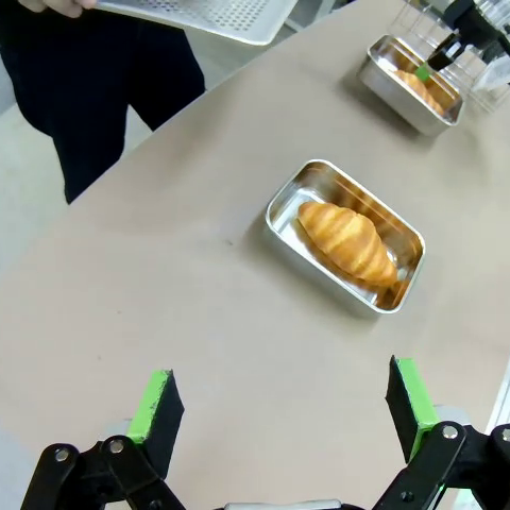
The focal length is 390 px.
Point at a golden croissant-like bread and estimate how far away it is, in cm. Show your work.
Location: (344, 234)
Endpoints: (309, 202), (394, 281)
Size in the image = sqrt((394 - 309)**2 + (281 - 202)**2) = 116 px
Real size ~ 14.1 cm
Depth = focal length * real size / size in the image = 390 * 14.1 / 116 = 47.4 cm
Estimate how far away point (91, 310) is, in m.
0.365
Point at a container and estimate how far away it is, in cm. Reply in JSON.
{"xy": [321, 183], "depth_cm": 46.6}
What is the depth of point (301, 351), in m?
0.415
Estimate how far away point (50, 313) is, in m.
0.350
